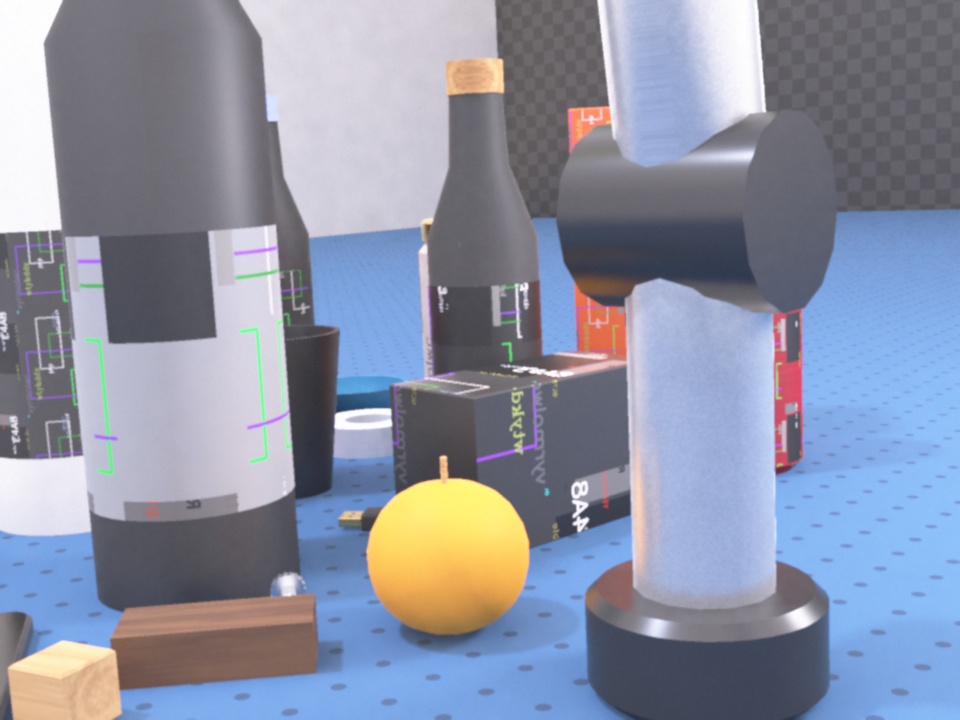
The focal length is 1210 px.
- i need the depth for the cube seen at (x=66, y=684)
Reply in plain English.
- The picture puts the cube seen at (x=66, y=684) at a depth of 380 mm.
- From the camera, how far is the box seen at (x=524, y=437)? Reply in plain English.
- In this image, the depth of the box seen at (x=524, y=437) is roughly 551 mm.
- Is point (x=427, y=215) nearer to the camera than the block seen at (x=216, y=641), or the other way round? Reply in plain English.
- For the block seen at (x=216, y=641) versus point (x=427, y=215), closer to the camera is the block seen at (x=216, y=641).
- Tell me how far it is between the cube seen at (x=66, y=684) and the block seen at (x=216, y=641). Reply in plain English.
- The segment joining the cube seen at (x=66, y=684) and the block seen at (x=216, y=641) has a length of 58 mm.
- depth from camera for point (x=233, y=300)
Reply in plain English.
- The camera sees point (x=233, y=300) at a depth of 487 mm.
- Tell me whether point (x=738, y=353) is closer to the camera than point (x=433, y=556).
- Yep
